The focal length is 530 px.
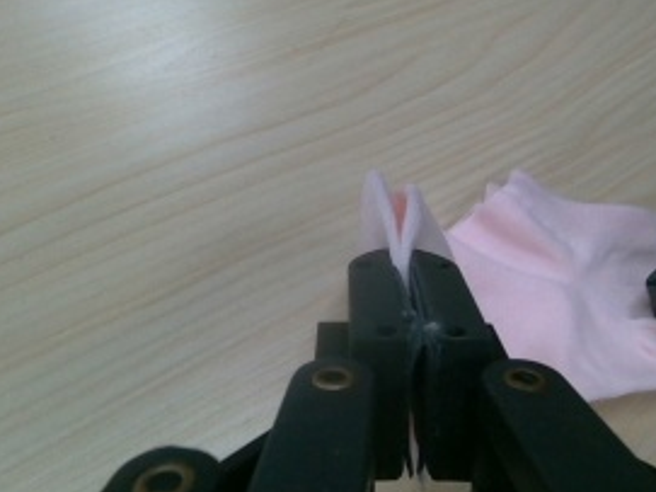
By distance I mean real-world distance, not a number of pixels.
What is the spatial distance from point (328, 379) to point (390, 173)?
0.520ft

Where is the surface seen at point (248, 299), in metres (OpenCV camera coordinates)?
(-0.028, 0.019, 0.185)

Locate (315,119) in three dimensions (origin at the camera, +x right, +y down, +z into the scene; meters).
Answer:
(-0.005, -0.055, 0.233)

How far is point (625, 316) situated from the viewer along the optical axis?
0.185 m

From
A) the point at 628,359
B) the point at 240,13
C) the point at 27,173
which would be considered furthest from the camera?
the point at 240,13

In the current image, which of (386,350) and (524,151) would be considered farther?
(524,151)

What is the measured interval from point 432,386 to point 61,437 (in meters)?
0.127

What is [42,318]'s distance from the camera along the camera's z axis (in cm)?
17.5

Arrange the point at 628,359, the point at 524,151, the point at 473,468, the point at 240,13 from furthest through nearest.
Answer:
1. the point at 240,13
2. the point at 524,151
3. the point at 628,359
4. the point at 473,468

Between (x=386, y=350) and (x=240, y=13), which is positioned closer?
(x=386, y=350)

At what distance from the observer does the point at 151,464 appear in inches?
2.36

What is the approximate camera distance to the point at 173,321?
17.8 centimetres

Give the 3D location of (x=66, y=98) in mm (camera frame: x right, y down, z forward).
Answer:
(-109, -62, 226)

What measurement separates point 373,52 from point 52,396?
0.204 m

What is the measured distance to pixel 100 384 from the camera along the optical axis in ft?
0.541

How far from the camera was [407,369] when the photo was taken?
7.9 centimetres

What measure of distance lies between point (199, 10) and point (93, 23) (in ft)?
0.163

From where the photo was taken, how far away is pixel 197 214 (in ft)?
0.661

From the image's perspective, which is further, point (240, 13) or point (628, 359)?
point (240, 13)

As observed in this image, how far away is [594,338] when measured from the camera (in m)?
0.178

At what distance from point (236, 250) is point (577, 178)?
0.152 metres

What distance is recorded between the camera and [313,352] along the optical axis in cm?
17.6

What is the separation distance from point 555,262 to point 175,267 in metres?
0.138
